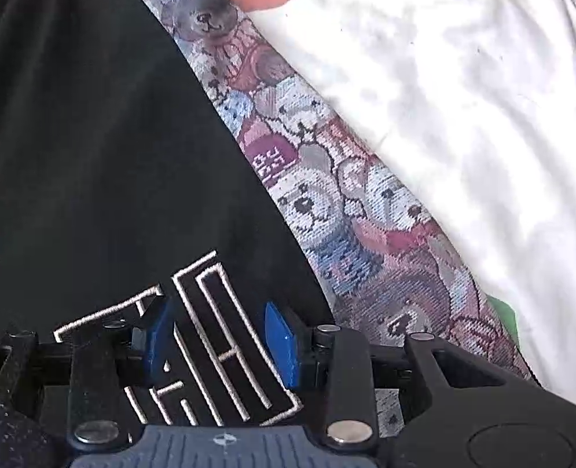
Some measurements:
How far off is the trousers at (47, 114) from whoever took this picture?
19.7 cm

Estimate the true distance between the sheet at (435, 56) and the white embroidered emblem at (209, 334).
18.8 cm

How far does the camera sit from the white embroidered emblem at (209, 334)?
17.0 cm

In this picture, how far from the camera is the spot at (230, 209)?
18.9 cm

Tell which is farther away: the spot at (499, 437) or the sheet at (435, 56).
the sheet at (435, 56)

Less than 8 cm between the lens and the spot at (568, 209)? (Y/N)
N

